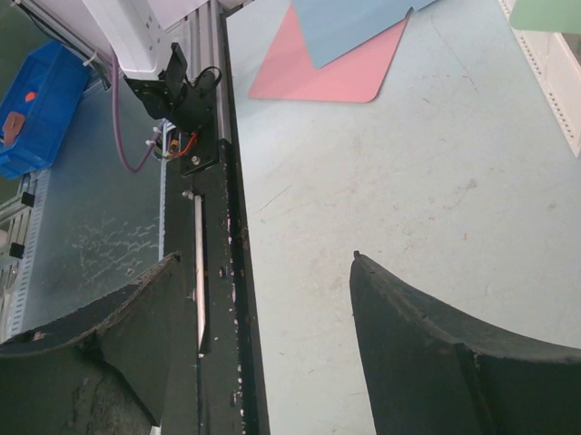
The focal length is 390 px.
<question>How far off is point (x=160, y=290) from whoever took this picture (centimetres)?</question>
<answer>11.1 centimetres</answer>
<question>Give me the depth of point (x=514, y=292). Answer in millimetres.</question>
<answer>353 millimetres</answer>
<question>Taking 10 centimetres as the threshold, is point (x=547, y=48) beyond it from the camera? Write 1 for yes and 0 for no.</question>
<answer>1</answer>
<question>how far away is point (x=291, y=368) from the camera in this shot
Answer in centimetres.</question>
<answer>42.1 centimetres</answer>
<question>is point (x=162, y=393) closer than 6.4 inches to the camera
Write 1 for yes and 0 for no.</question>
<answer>1</answer>
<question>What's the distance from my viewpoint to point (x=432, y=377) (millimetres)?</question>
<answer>75 millimetres</answer>
